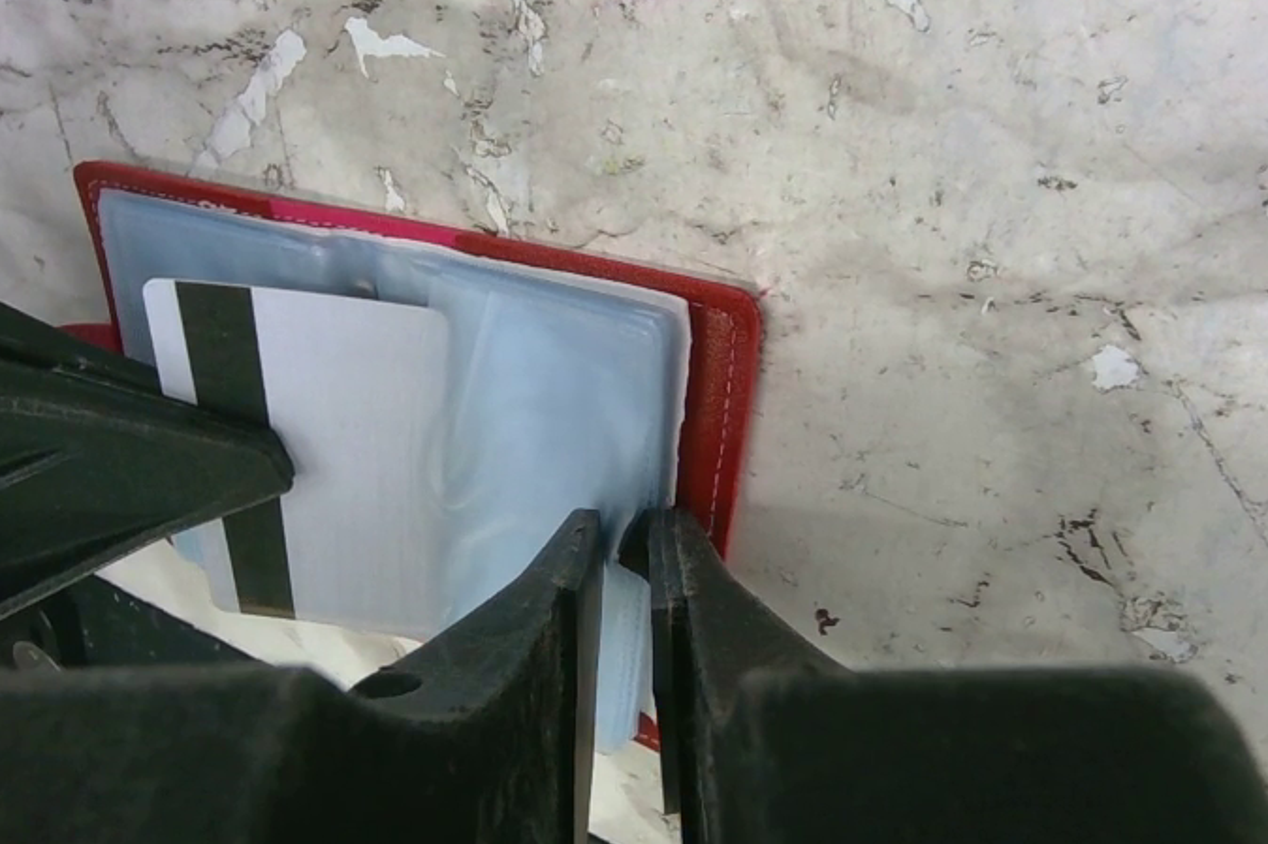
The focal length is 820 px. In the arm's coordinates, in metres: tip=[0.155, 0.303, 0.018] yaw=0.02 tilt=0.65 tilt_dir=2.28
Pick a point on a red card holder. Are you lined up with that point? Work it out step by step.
Red card holder: pixel (725, 401)
Where the gripper would land, going straight down: (631, 525)
Gap right in the image ≈ 0.015 m
Gap up in the image ≈ 0.025 m
Image right, in the arm's axes = (cos(yaw), sin(yaw)) = (cos(0.02), sin(0.02)) = (1.000, 0.020)
Image up, in the arm's axes = (-sin(yaw), cos(yaw)) = (-0.020, 1.000)
Move = gap right × image right + gap up × image up = 0.015 × (1.000, 0.020) + 0.025 × (-0.020, 1.000) = (0.014, 0.025) m
New position = tip + move = (0.155, 0.303) + (0.014, 0.025) = (0.169, 0.328) m
Distance to move = √(0.014² + 0.025²) = 0.029 m
Lined up (within 0.02 m)? 0.029 ≥ 0.02, so no
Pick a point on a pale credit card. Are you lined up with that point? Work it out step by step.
Pale credit card: pixel (345, 438)
Where the gripper would land, going straight down: (631, 525)
Gap right in the image ≈ -0.062 m
Gap up in the image ≈ 0.009 m
Image right, in the arm's axes = (cos(yaw), sin(yaw)) = (cos(0.02), sin(0.02)) = (1.000, 0.020)
Image up, in the arm's axes = (-sin(yaw), cos(yaw)) = (-0.020, 1.000)
Move = gap right × image right + gap up × image up = -0.062 × (1.000, 0.020) + 0.009 × (-0.020, 1.000) = (-0.062, 0.008) m
New position = tip + move = (0.155, 0.303) + (-0.062, 0.008) = (0.093, 0.311) m
Distance to move = √((-0.062)² + 0.008²) = 0.063 m
Lined up (within 0.02 m)? 0.063 ≥ 0.02, so no
